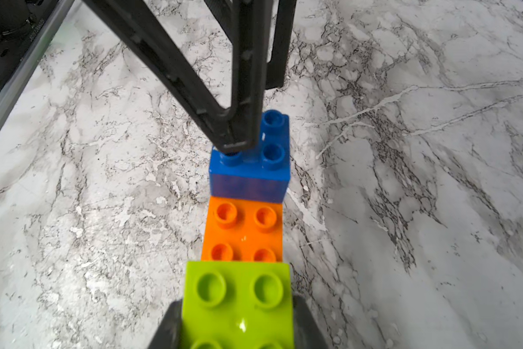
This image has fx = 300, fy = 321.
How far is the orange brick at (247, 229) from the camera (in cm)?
11.7
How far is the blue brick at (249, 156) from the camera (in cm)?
11.5
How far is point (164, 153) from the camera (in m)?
0.299
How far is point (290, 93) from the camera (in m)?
0.351
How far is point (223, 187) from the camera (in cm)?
11.6
